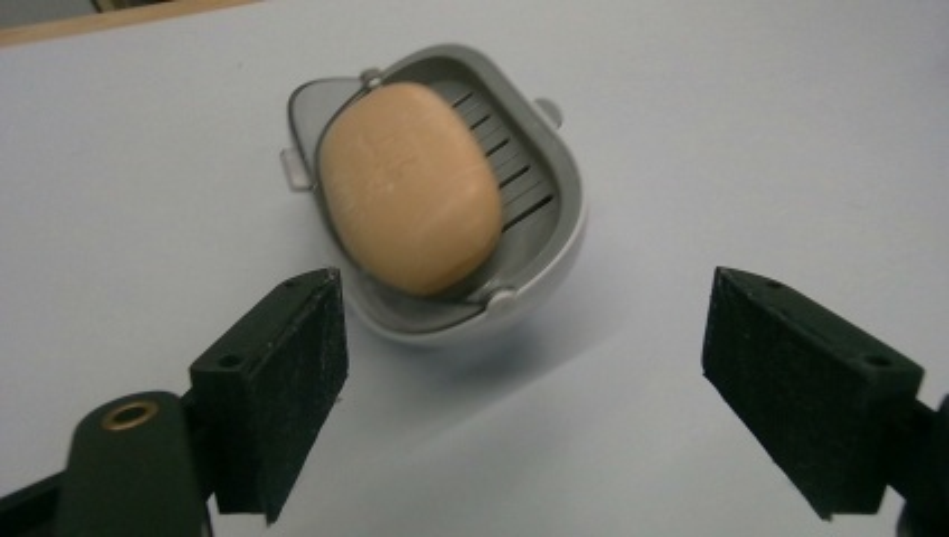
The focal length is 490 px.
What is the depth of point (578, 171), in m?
0.167
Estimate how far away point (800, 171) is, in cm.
25.7
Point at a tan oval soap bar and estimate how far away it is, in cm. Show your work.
Location: (410, 184)
Edges: (336, 231), (480, 149)
Span in pixels = sqrt((480 - 336)^2 + (231 - 149)^2) = 166 px
Physical span: about 5.6 cm
Depth = focal length * physical span / span in pixels = 490 * 5.6 / 166 = 16.5 cm
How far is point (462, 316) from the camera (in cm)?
14.8
